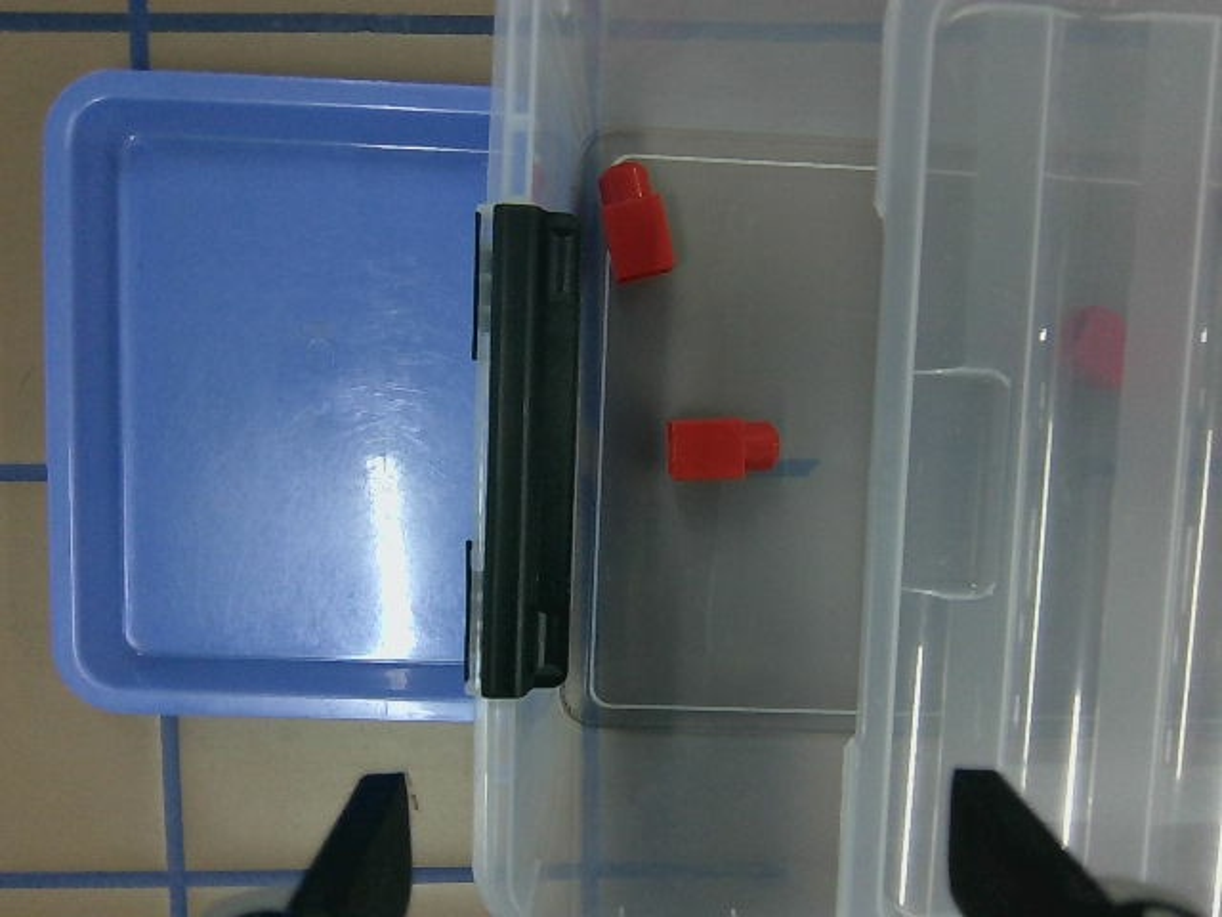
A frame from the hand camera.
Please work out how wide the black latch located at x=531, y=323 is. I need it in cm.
Roughly 3.2 cm.
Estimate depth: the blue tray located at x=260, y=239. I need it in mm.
Roughly 478 mm.
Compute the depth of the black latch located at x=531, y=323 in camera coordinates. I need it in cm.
Roughly 31.7 cm.
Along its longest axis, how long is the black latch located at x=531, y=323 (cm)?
Roughly 17.6 cm.
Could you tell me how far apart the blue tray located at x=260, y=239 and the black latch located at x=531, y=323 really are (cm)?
Roughly 24.0 cm.
